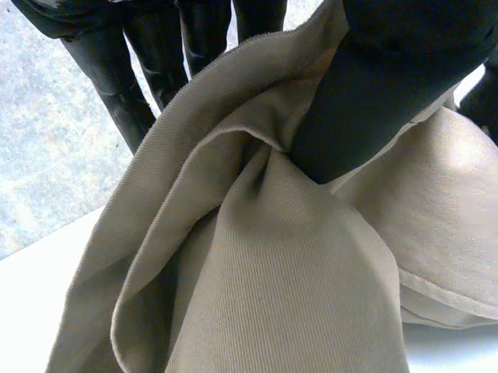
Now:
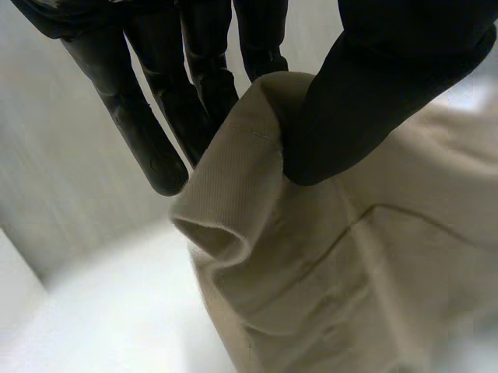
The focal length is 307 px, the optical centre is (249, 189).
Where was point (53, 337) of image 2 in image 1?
out of view
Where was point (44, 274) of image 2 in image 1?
out of view
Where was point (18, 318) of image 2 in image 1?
out of view
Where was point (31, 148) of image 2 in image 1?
out of view
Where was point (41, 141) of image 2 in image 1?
out of view
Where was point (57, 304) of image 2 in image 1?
out of view
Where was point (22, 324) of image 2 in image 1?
out of view
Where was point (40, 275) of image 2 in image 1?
out of view
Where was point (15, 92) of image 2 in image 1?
out of view
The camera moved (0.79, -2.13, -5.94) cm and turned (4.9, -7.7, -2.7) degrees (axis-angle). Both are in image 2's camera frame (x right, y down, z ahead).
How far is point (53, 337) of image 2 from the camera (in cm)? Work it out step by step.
Match in image 1: out of view, so can't triangulate
Depth: about 49.8 cm
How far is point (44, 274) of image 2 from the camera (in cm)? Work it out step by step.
Match in image 1: out of view, so can't triangulate
Depth: about 69.2 cm
